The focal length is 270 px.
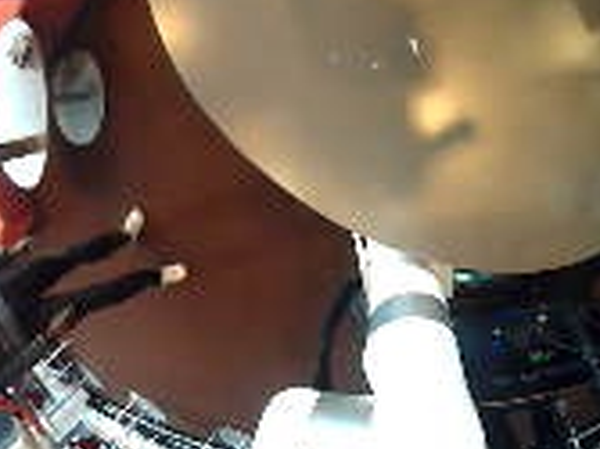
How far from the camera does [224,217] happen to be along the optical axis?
124.6 centimetres

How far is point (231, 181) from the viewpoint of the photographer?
1.17m

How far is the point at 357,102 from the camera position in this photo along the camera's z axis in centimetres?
25.4

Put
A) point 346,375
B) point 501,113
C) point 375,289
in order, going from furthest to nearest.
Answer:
1. point 346,375
2. point 375,289
3. point 501,113

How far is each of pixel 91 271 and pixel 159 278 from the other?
3.403 feet

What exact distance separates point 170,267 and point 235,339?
603 millimetres

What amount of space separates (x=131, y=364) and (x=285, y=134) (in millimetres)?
2935

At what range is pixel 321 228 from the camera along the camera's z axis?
3.788 feet

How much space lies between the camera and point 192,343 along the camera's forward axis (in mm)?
1713

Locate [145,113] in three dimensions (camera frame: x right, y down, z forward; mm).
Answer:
(-762, -551, 1132)

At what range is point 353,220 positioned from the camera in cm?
30.6

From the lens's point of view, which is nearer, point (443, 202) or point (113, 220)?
point (443, 202)

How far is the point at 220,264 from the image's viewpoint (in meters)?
1.36

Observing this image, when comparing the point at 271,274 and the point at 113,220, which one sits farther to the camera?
the point at 113,220

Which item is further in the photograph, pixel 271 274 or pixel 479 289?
pixel 271 274

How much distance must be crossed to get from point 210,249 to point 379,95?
124.8 cm

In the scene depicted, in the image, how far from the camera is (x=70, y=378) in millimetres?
2803

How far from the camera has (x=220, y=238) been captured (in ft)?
4.25

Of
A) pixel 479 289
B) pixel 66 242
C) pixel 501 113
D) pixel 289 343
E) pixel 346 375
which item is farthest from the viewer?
pixel 66 242

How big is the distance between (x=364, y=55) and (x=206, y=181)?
1087mm

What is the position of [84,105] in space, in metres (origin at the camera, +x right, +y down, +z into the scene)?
(-1.274, -0.696, 1.197)

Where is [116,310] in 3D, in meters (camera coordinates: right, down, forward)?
(-1.472, 0.741, 1.857)

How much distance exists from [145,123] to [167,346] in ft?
5.35
